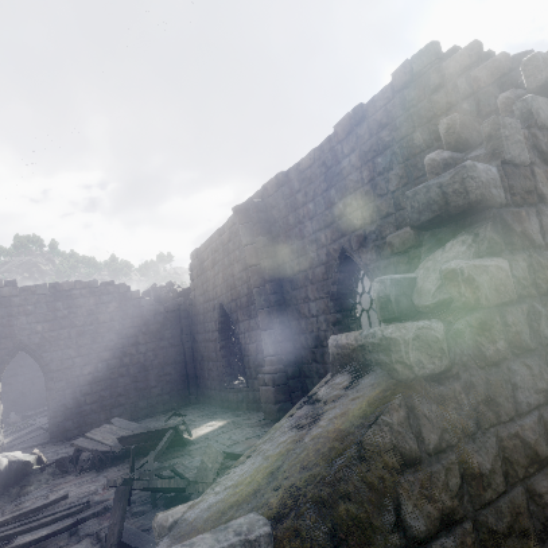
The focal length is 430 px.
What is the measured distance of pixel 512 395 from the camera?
10.0 ft

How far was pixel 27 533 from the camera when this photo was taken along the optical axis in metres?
7.73

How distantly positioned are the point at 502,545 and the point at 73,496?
9.74 m

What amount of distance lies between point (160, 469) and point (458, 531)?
6.71 m

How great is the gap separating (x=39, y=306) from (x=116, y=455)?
893cm

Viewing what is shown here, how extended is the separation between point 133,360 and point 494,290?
19.7m

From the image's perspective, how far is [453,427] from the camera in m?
2.70

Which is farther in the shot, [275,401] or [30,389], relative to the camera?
[30,389]

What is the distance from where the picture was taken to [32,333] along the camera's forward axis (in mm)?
19271

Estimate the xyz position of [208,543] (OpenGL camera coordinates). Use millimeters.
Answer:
(-283, -1210, -2007)

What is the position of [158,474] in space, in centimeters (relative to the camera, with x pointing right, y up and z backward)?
(-216, -385, -867)

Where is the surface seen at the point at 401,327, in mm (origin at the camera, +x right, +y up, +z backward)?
(818, -340, -2655)

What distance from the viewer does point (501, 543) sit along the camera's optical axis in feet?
8.83

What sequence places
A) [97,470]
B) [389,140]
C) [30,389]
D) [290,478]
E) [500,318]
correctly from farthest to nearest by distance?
[30,389]
[97,470]
[389,140]
[500,318]
[290,478]

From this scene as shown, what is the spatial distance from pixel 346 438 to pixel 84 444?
12.8 meters

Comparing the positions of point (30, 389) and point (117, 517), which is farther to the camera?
point (30, 389)

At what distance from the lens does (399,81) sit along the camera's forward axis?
7.82 meters

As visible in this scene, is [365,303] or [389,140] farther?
[365,303]

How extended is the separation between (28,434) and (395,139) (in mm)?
21464

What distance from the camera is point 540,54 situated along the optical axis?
4.15 metres

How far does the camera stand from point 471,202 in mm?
3310

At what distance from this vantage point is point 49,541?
24.6 feet

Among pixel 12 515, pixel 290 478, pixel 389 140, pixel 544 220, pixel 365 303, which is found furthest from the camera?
pixel 365 303
